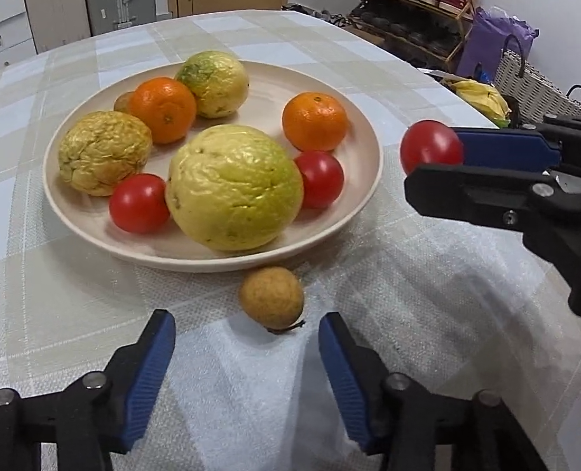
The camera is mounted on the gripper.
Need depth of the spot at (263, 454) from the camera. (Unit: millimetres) Somewhere near 116 millimetres.
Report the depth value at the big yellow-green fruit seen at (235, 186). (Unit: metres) Maybe 0.133 metres.
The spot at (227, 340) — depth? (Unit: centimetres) 14.8 centimetres, roughly.
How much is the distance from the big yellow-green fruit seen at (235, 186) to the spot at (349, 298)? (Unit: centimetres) It comes to 8.5 centimetres.
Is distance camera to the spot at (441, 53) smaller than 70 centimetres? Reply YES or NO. NO
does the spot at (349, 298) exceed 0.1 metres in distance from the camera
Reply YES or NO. YES
